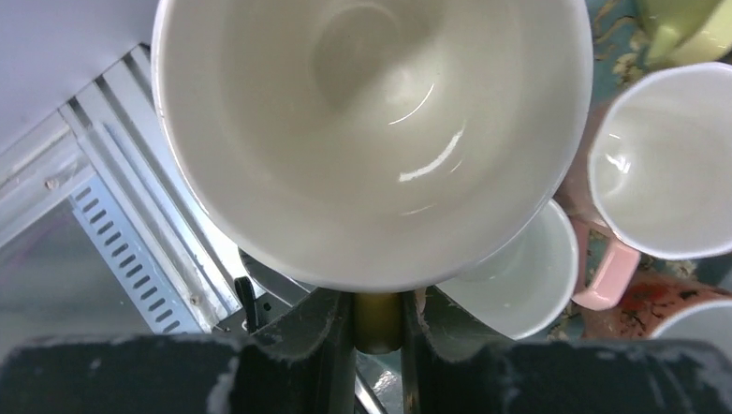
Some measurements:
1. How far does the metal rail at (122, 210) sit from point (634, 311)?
36.6 cm.
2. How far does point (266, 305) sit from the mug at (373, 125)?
24.1 cm.
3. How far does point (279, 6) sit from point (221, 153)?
3.9 cm.
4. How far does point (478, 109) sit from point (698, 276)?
27.8 cm.
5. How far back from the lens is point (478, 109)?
10.3 cm.
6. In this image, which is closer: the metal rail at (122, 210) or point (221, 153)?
Point (221, 153).
